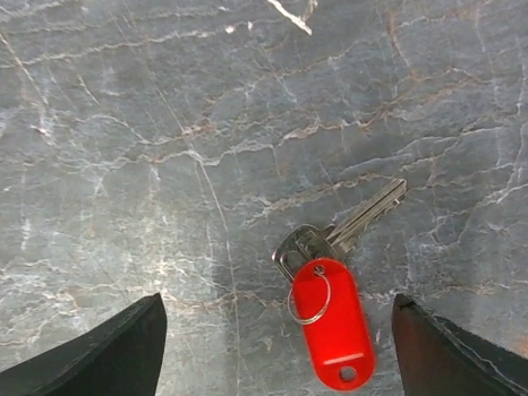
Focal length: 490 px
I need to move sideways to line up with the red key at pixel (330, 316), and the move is 1.8 cm right.
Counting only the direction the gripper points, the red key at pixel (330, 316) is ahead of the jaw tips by 0.7 cm.
